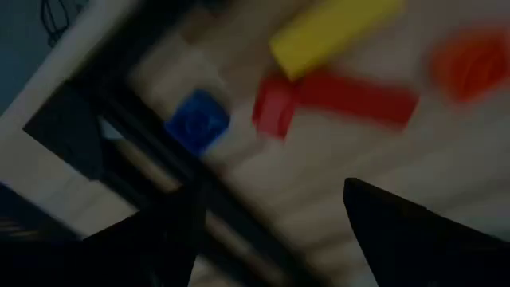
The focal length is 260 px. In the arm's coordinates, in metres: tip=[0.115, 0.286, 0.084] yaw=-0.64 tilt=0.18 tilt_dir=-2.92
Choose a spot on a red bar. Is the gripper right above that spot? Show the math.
Red bar: pixel (359, 97)
Where the gripper would land: (284, 133)
Offset right in the picture ≈ 0.045 m
Offset up in the picture ≈ 0.020 m
Picture right, in the arm's axes = (cos(yaw), sin(yaw)) = (cos(-0.64), sin(-0.64)) = (0.802, -0.597)
Picture up, in the arm's axes = (-sin(yaw), cos(yaw)) = (0.597, 0.802)
Move = offset right × picture right + offset up × picture up = 0.045 × (0.802, -0.597) + 0.020 × (0.597, 0.802) = (0.048, -0.011) m
Goal = tip + move = (0.115, 0.286) + (0.048, -0.011) = (0.163, 0.275) m
Distance to move = √(0.048² + (-0.011)²) = 0.049 m
Lined up (within 0.02 m)? 0.049 ≥ 0.02, so no
